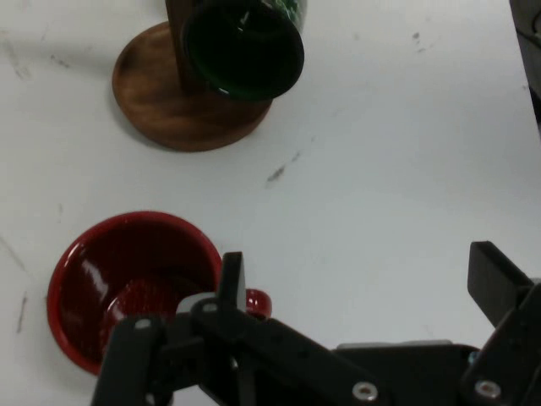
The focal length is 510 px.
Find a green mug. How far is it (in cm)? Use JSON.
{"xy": [243, 46], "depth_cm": 45.0}
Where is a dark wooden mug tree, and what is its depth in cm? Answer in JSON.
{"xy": [170, 105], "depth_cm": 46.1}
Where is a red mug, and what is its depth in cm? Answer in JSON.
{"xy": [139, 261], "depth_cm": 36.8}
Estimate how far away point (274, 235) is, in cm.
41.7
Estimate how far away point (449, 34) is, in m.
0.517
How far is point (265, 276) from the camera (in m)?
0.401
